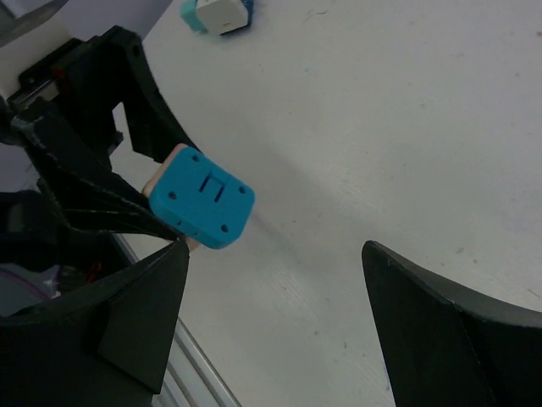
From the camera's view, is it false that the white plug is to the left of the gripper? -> no
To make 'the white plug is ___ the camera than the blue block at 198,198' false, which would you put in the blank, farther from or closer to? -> closer to
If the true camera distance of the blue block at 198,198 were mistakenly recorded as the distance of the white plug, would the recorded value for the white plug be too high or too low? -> too low
